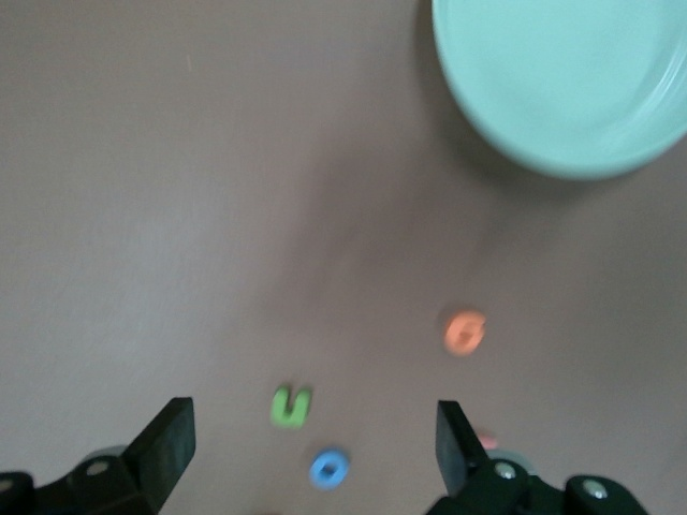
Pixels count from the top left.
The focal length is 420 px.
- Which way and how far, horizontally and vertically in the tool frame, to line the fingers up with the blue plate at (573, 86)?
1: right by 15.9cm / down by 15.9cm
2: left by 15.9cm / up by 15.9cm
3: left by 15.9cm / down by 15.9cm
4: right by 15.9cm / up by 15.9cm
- 4: right by 15.9cm / up by 15.9cm
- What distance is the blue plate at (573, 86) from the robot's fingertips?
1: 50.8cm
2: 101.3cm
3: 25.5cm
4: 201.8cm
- 3: 25.5cm
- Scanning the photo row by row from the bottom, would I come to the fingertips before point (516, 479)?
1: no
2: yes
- 1: no
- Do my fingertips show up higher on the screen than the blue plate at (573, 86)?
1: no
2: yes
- 1: no
